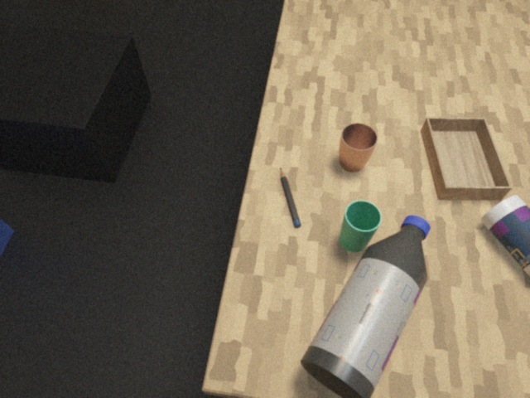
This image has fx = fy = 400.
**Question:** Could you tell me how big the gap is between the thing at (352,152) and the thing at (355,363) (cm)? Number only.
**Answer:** 9.3

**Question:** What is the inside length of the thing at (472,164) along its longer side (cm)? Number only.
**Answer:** 11.4

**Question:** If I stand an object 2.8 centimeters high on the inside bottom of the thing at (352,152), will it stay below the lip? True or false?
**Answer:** true

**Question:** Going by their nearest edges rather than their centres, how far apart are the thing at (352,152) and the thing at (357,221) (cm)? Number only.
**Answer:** 7.6

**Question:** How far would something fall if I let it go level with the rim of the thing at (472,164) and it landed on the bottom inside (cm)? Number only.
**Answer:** 2.6

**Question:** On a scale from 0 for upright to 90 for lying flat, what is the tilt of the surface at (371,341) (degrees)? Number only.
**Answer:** 72

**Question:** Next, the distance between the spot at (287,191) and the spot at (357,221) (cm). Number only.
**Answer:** 9.6

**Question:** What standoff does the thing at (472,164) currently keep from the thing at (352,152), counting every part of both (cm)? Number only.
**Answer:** 8.4

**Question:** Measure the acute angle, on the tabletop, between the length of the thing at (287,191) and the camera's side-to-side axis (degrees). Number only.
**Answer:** 78

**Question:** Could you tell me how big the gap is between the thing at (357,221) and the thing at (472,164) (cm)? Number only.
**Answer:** 11.1

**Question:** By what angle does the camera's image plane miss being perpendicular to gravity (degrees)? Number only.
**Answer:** 32

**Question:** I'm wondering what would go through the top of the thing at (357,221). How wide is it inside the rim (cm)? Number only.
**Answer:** 3.8

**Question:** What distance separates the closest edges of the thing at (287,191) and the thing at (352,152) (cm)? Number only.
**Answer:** 7.5

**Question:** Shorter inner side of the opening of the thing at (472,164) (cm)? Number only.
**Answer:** 7.7

